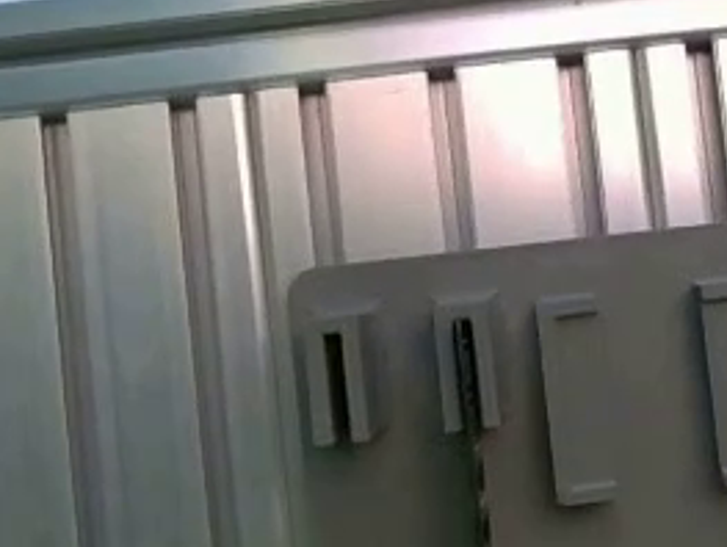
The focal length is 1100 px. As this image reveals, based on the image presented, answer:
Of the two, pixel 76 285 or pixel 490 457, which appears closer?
pixel 490 457

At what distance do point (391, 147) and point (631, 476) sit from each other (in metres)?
0.121

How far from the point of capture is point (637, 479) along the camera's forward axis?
0.316 metres

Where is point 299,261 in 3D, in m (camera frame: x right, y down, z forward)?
(-0.018, -0.004, 0.338)

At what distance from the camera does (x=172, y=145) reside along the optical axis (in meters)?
0.347

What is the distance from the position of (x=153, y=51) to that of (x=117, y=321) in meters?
0.083

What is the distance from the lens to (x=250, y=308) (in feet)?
1.116

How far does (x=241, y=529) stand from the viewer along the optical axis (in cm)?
33.9

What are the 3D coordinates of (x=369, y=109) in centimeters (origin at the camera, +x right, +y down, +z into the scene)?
(0.2, -5.0, 33.6)

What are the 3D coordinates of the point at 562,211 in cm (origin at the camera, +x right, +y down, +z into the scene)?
(6.0, -1.9, 32.6)

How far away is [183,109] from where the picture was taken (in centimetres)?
34.8

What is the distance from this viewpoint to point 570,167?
0.328 meters

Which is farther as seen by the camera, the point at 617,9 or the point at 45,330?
the point at 45,330

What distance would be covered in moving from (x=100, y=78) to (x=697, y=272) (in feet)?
0.623

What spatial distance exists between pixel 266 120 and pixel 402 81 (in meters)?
0.043

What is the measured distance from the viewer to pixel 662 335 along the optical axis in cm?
31.5

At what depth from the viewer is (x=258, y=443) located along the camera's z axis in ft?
1.111

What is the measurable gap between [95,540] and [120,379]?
48mm

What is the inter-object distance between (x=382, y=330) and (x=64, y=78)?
4.90 inches

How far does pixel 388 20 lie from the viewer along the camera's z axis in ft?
1.101
